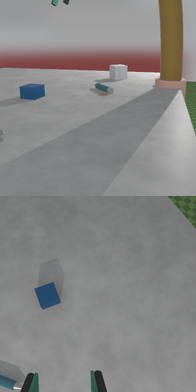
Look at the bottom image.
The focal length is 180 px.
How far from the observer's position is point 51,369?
0.348 meters

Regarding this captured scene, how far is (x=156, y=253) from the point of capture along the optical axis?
461 millimetres

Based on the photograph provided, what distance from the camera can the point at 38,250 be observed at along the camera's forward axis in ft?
1.391

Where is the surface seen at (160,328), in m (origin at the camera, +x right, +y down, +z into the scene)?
(0.134, 0.074, 0.404)

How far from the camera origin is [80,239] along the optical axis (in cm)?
44.8

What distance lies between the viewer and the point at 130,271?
0.438m

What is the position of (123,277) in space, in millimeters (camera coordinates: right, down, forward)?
(60, -39, 431)

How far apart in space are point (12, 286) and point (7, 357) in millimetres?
155

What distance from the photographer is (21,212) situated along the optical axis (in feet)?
1.480

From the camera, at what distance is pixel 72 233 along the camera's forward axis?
0.451m

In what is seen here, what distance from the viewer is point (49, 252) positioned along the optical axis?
426mm

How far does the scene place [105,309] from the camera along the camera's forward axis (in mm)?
401

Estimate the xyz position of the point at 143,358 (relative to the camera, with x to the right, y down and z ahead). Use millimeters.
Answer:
(93, 133, 380)

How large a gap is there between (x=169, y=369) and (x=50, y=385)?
0.793 feet
